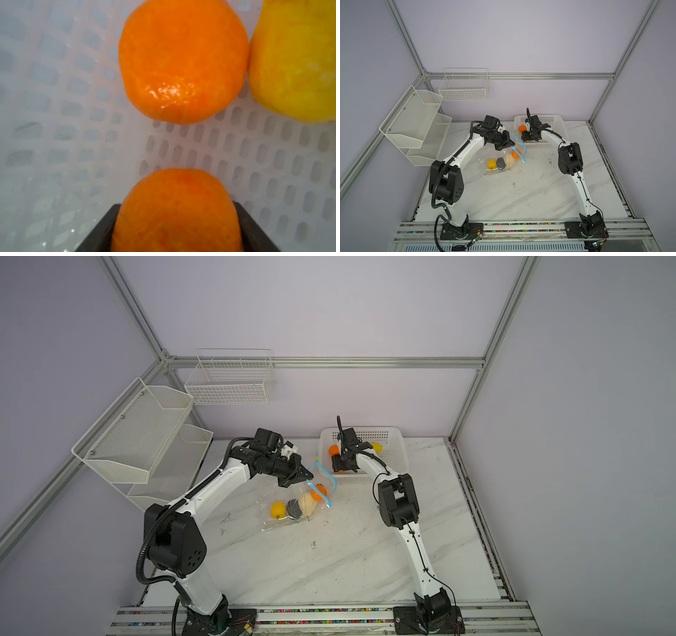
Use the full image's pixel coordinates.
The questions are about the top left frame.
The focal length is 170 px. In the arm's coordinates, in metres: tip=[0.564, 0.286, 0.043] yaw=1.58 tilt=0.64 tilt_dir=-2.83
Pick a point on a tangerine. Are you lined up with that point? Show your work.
Tangerine: at (176, 230)
Where the gripper would land if lowered vertically: (172, 211)
Error right in the image ≈ 0.008 m
Error up in the image ≈ 0.007 m (measured in the arm's xy plane; from this camera angle, the point appears below the landing spot)
Image right, in the arm's axes = (cos(yaw), sin(yaw)) = (cos(1.58), sin(1.58)) = (-0.009, 1.000)
Image up, in the arm's axes = (-sin(yaw), cos(yaw)) = (-1.000, -0.009)
Move = error right × image right + error up × image up = 0.008 × (-0.009, 1.000) + 0.007 × (-1.000, -0.009) = (-0.007, 0.008) m
Target = tip + move = (0.564, 0.286) + (-0.007, 0.008) = (0.557, 0.294) m
Distance to move = √((-0.007)² + 0.008²) = 0.011 m
Lined up (within 0.02 m)? 0.011 < 0.02, so yes
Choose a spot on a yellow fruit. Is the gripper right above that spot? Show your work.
Yellow fruit: at (323, 51)
Where the gripper would land if lowered vertically: (172, 211)
Error right in the image ≈ 0.058 m
Error up in the image ≈ 0.062 m
Image right, in the arm's axes = (cos(yaw), sin(yaw)) = (cos(1.58), sin(1.58)) = (-0.009, 1.000)
Image up, in the arm's axes = (-sin(yaw), cos(yaw)) = (-1.000, -0.009)
Move = error right × image right + error up × image up = 0.058 × (-0.009, 1.000) + 0.062 × (-1.000, -0.009) = (-0.063, 0.057) m
Target = tip + move = (0.564, 0.286) + (-0.063, 0.057) = (0.501, 0.343) m
Distance to move = √((-0.063)² + 0.057²) = 0.085 m
Lined up (within 0.02 m)? 0.085 ≥ 0.02, so no
